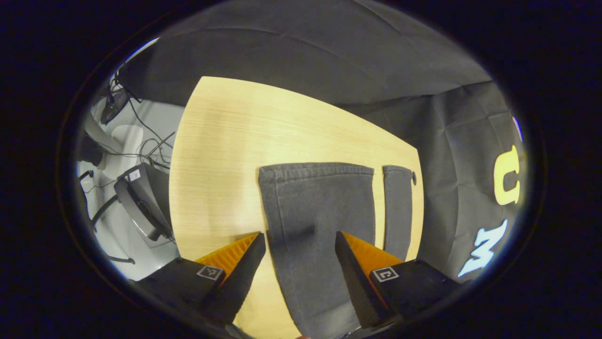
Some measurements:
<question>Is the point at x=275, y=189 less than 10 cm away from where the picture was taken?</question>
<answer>No</answer>
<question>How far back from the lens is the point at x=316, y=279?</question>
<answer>18.4 cm</answer>
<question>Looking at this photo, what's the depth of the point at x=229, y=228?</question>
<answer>15.4 cm</answer>
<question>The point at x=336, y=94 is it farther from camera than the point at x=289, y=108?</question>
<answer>Yes</answer>
